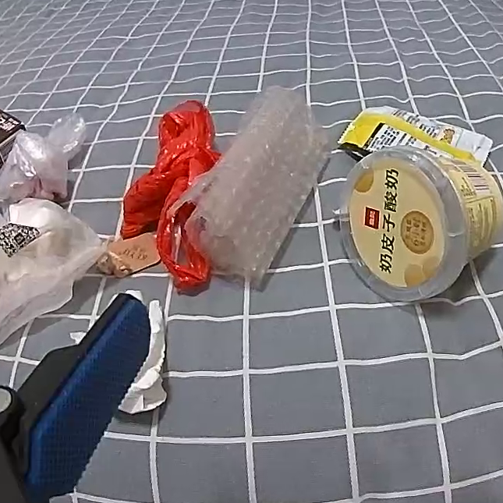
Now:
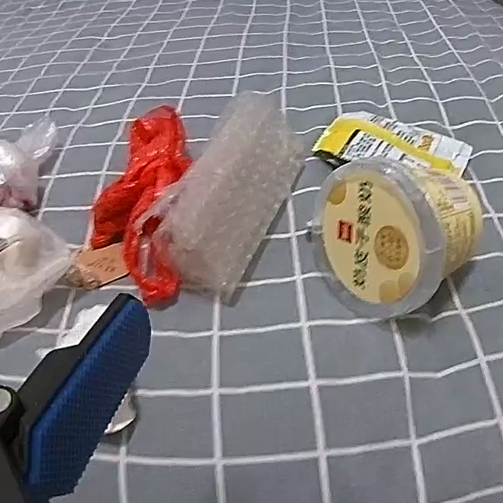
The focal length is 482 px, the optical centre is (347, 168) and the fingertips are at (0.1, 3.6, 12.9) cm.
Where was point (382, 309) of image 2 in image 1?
[407, 292]
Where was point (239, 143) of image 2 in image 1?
[266, 135]
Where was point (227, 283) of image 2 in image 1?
[256, 269]
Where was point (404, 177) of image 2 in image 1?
[429, 164]
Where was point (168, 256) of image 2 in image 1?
[200, 242]
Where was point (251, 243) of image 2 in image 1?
[280, 231]
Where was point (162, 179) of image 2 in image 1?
[193, 170]
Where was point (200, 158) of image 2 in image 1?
[230, 150]
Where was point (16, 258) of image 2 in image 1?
[48, 247]
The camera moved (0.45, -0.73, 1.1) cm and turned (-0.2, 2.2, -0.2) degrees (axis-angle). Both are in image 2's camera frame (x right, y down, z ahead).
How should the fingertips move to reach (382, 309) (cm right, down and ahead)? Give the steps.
In image 1: (407, 292)
Lens distortion: small
Corrected for the turn = (407, 292) rotated by (0.2, -2.2, 0.2) degrees = (388, 290)
Shift in y = 290 − 309 = -19 px
Pixels from centre = 290 − 168 = 122 px
Depth = (focal length × move down − pixels from centre × move ahead) / shift = (482 × (-0.73) − 122 × 1.1) / (-19) = (-351.86 − 134.2) / (-19) = -486.06 / (-19) = 25.6 cm
Right of the camera ≈ 1.9 cm
Down from the camera ≈ 7.7 cm
From the fingertips = (right, down, depth) − fingertips = (1.9, 7.7, 25.6) − (0.1, 3.6, 12.9) = (1.8, 4.1, 12.7) cm
Between the fingers? no
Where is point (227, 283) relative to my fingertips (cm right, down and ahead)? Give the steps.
In image 1: (256, 269)
Lens distortion: too large to triangulate
Depth by eye ≈ 26.8 cm
Right of the camera ≈ -7.0 cm
Down from the camera ≈ 6.7 cm
From the fingertips = (right, down, depth) − fingertips = (-7.0, 6.7, 26.8) − (0.1, 3.6, 12.9) = (-7.1, 3.1, 13.9) cm
Between the fingers? no
